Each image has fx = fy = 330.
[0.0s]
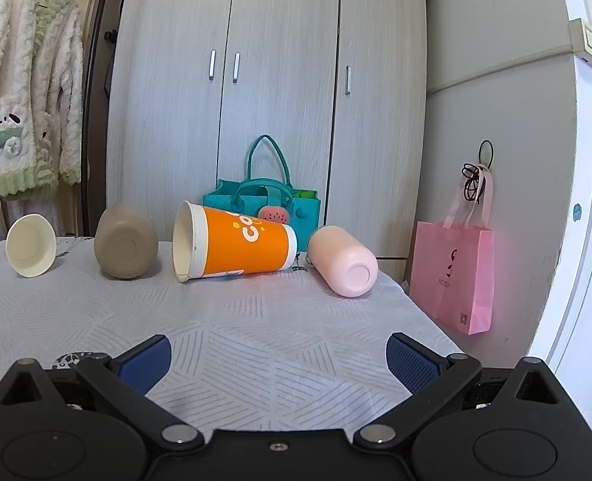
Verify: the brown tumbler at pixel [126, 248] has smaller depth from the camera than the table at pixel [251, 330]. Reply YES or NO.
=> NO
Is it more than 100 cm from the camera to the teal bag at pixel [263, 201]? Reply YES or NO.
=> NO
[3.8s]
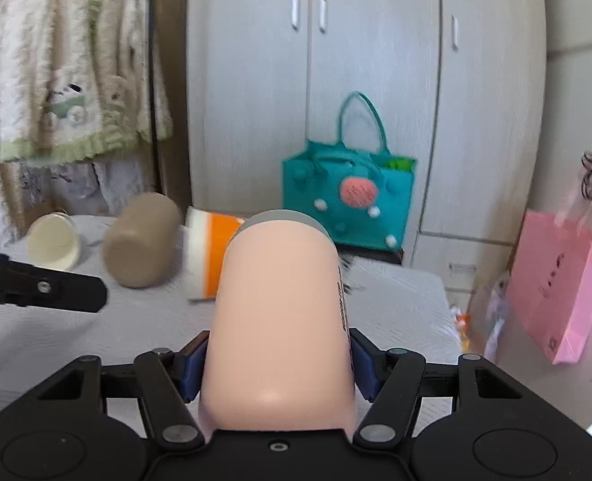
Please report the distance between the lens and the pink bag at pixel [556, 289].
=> Its depth is about 54.8 cm.
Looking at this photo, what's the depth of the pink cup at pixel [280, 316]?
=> 10.9 cm or so.
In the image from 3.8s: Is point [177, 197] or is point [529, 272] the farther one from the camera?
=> My answer is point [177, 197].
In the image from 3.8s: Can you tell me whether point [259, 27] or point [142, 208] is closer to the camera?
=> Point [142, 208] is in front.
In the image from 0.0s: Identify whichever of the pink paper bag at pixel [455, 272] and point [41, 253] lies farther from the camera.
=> The pink paper bag at pixel [455, 272], it's more distant.
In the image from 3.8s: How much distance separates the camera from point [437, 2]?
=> Close to 66.1 cm.
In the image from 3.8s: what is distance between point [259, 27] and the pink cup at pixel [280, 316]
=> My estimate is 89.5 cm.
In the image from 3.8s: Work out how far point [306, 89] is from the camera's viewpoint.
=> Close to 82.8 cm.
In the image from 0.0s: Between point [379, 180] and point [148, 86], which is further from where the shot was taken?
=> The farther one is point [379, 180].
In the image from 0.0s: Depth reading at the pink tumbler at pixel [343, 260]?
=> Roughly 34.5 cm.
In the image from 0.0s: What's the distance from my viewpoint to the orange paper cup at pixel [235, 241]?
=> It's about 35.0 cm away.
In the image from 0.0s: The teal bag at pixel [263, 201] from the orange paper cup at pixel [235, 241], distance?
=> 47.9 cm
